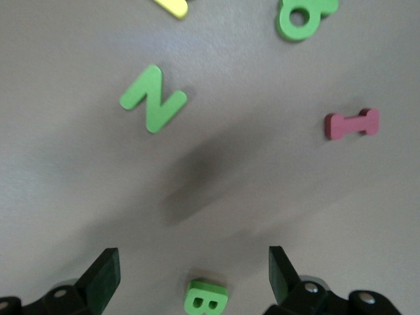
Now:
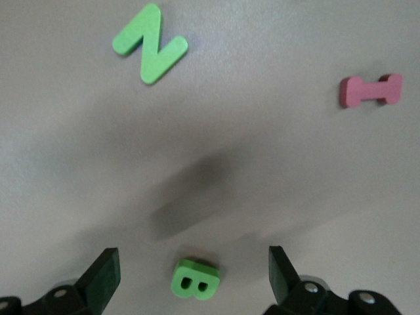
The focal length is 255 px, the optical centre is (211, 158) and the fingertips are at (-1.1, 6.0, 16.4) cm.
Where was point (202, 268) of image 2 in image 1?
[211, 288]
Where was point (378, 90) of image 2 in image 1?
[358, 124]
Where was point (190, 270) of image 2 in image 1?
[201, 291]
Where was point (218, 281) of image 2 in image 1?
[226, 299]
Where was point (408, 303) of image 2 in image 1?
[408, 303]
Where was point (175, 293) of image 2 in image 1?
[188, 311]
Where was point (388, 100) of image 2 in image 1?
[368, 131]
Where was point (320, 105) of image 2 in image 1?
[308, 138]
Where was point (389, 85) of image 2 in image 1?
[368, 119]
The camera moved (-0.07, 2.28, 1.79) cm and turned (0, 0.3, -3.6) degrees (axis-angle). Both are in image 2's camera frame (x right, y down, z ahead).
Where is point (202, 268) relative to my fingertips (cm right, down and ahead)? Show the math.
Match in image 1: (211, 288)
Lens distortion: small
Corrected for the turn = (211, 288) rotated by (0, -0.3, 3.6) degrees = (202, 288)
Shift in y = 288 - 268 = 20 px
Pixels from centre = 288 - 158 = 130 px
Depth = (focal length * move down - pixels from centre * move ahead) / shift = (255 * 2.28 - 130 * 1.79) / 20 = (581.4 - 232.7) / 20 = 348.7 / 20 = 17.4 cm
Right of the camera = (x - centre x) * depth / focal length = (202 - 211) * 17.4 / 255 = -0.6 cm
Down from the camera = (y - centre y) * depth / focal length = (268 - 158) * 17.4 / 255 = 7.5 cm
Offset = (right, down, depth) - fingertips = (-0.6, 7.5, 17.4) - (-1.1, 6.0, 16.4) = (0.5, 1.5, 1.0) cm
Would closing now pinch that exact spot? maybe
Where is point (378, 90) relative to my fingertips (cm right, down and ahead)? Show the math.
Match in image 1: (358, 124)
Lens distortion: small
Corrected for the turn = (358, 124) rotated by (0, -0.3, 3.6) degrees = (358, 133)
Shift in y = 133 - 90 = 43 px
Pixels from centre = 133 - 158 = -25 px
Depth = (focal length * move down - pixels from centre * move ahead) / shift = (255 * 2.28 - (-25) * 1.79) / 43 = (581.4 - (-44.75)) / 43 = 626.15 / 43 = 14.6 cm
Right of the camera ≈ 9.7 cm
Down from the camera ≈ -4.0 cm
Offset = (right, down, depth) - fingertips = (9.7, -4.0, 14.6) - (-1.1, 6.0, 16.4) = (10.8, -10.0, -1.8) cm
Would closing now pinch that exact spot? no
